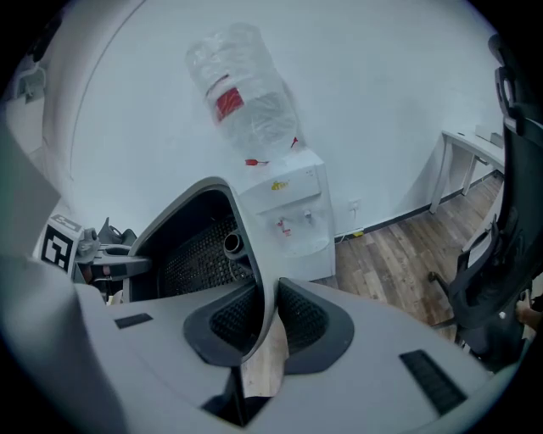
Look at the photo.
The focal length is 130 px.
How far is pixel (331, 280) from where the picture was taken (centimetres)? 82.2 cm
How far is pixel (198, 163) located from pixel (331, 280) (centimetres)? 116.7 cm
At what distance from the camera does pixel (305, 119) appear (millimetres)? 508 mm
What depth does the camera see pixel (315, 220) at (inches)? 20.3 in
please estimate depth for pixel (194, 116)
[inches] 19.3 in
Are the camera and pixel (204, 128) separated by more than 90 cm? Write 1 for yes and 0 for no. 0
